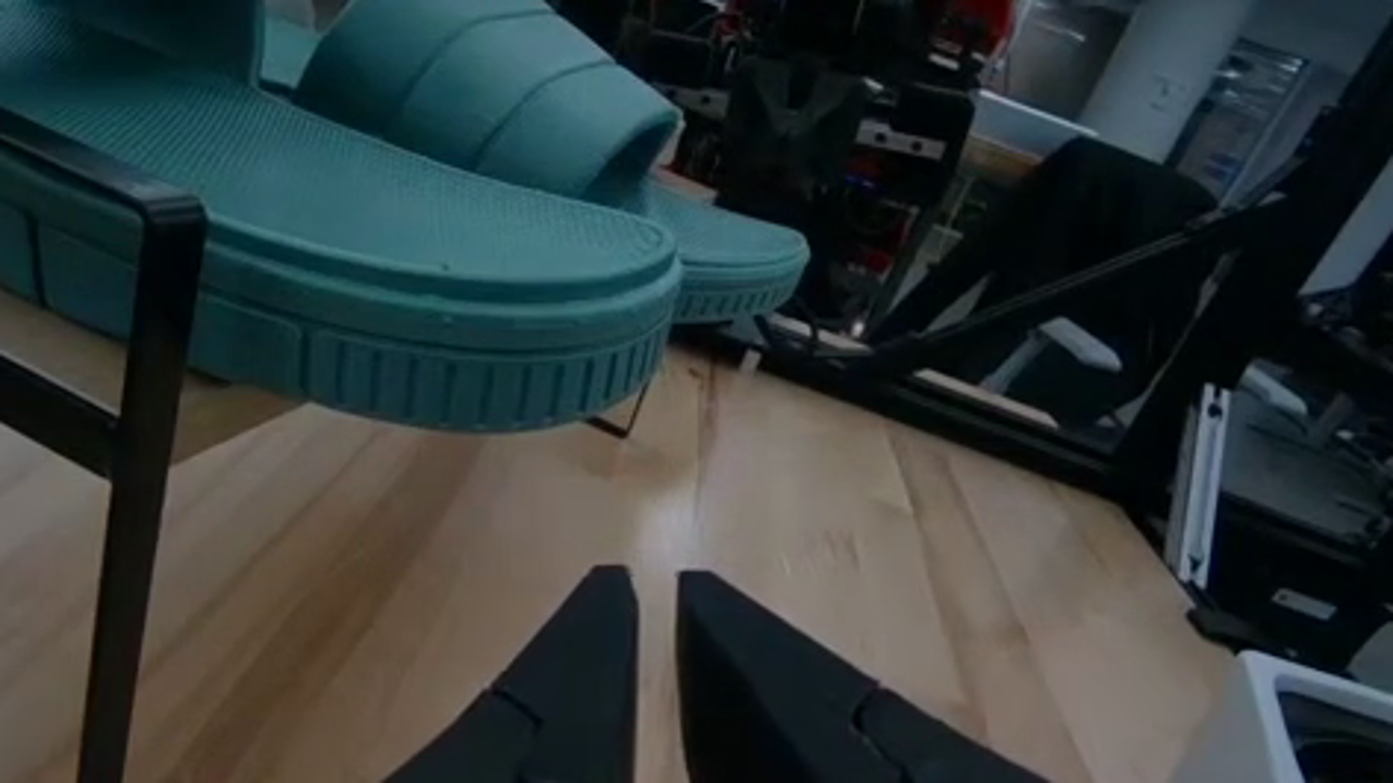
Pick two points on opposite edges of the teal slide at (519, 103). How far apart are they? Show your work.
Real size ≈ 14.8 cm
Endpoints: (349, 7), (803, 264)
Apparent size = √((803 - 349)² + (264 - 7)²) = 522 px
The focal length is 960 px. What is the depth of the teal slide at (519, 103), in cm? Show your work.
Depth = focal length × real size / apparent size = 960 × 14.8 / 522 = 27.2 cm
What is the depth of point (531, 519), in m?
0.45
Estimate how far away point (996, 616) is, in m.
0.51
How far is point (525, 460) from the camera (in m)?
0.50
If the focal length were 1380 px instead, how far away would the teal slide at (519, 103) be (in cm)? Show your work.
Depth = focal length × real size / apparent size = 1380 × 14.8 / 522 = 39.1 cm
